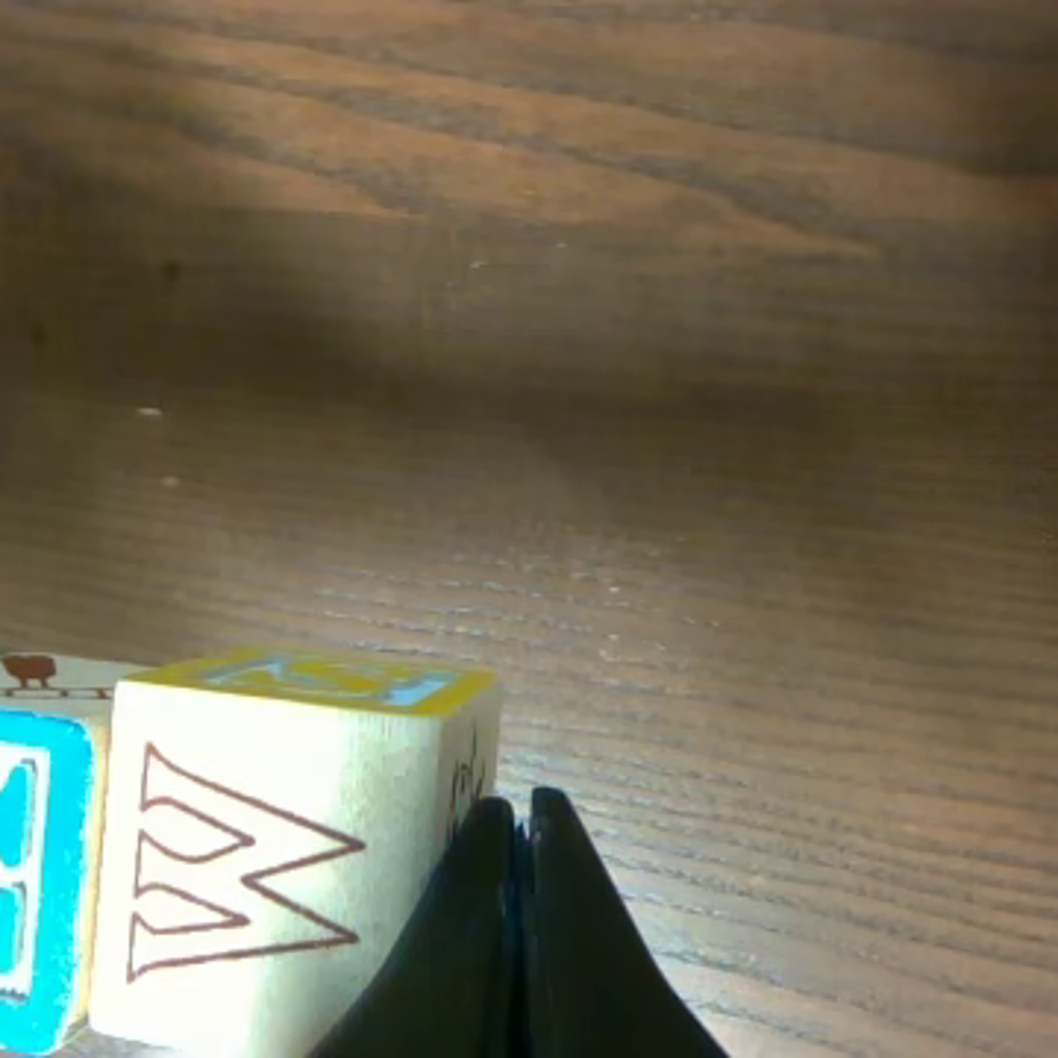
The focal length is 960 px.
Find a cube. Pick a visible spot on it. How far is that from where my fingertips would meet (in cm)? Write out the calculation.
Where the fingertips would meet: pixel (492, 875), depth ~ 9.5 cm
Cube: pixel (304, 762), depth ~ 8.1 cm
Forward = object depth - fingertip depth = 8.1 - 9.5 = -1.4 cm
Right of the fingertips ~ -1.6 cm
Down from the fingertips ~ -1.5 cm
Distance = sqrt(forward**2 + right**2 + down**2) = sqrt((-1.4)**2 + (-1.6)**2 + (-1.5)**2) = 2.6 cm
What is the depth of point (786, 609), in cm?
19.7
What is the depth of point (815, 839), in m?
0.192
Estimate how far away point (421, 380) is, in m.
0.216
